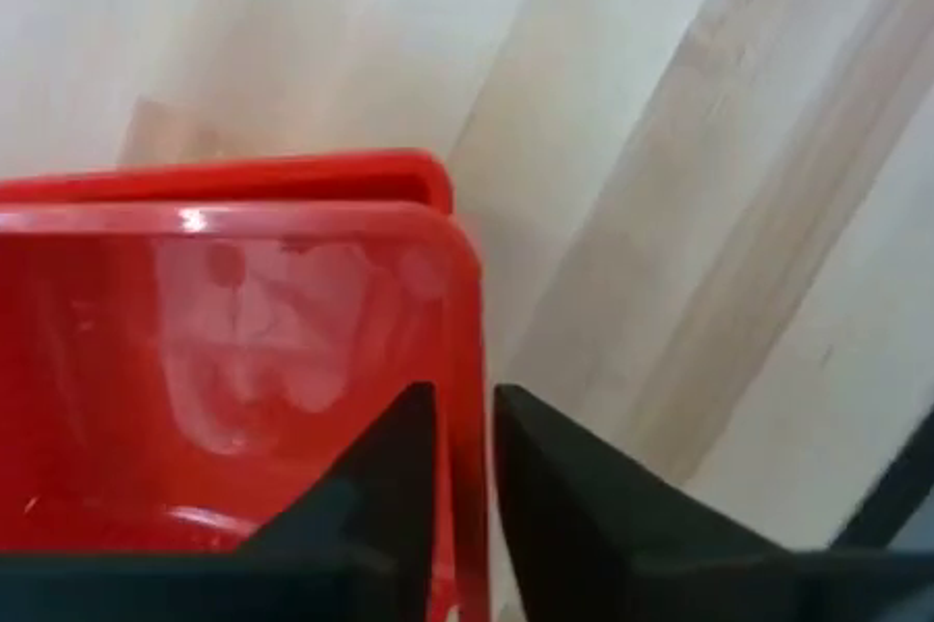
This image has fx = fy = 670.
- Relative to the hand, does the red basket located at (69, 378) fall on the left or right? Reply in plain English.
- The red basket located at (69, 378)? left.
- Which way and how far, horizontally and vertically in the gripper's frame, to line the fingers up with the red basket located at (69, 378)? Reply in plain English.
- It's 12.0 cm to the left and 4.5 cm down.
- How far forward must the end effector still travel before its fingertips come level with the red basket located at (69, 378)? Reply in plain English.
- About 9.9 cm along the axis.
